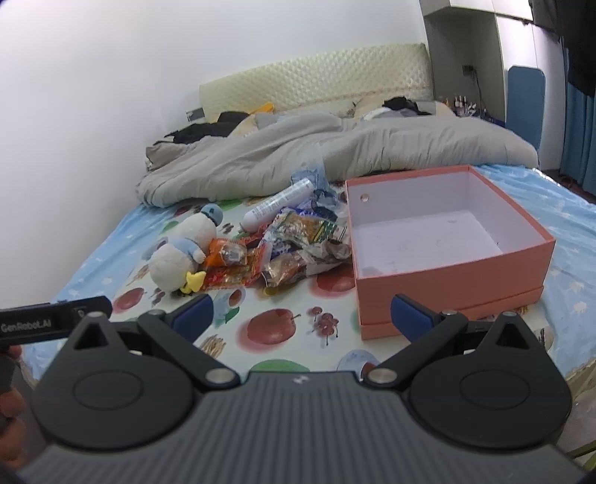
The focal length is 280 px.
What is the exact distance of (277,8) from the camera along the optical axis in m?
1.650

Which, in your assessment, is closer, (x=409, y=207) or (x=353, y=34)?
(x=409, y=207)

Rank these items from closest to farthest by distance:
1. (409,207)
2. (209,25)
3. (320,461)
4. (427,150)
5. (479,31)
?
(320,461)
(409,207)
(427,150)
(479,31)
(209,25)

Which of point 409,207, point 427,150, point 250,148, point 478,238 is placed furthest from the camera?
point 250,148

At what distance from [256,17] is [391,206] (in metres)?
2.044

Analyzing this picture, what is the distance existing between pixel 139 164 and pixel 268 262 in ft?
5.928

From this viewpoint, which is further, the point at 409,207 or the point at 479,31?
the point at 479,31

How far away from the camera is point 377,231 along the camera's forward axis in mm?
622

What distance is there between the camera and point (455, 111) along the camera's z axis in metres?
1.786

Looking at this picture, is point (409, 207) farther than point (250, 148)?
No

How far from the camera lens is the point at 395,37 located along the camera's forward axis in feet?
5.536

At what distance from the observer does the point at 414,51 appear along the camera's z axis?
66.03 inches

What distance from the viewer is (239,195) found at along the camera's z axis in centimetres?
94.9

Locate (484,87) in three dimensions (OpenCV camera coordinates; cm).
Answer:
(142.2, -112.3, 159.4)

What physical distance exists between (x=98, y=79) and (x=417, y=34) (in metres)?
2.399

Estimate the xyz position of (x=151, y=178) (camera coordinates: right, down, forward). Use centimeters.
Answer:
(-68.8, -24.2, 112.4)

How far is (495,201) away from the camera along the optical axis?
0.449m

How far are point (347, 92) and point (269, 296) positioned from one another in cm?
185.0

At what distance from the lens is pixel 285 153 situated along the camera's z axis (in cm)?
94.6

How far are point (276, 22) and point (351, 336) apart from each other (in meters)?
2.255

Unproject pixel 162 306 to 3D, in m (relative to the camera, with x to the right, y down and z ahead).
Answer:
(-0.309, 0.167, 0.547)

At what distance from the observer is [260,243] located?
63.1 centimetres

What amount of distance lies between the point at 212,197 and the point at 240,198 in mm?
102
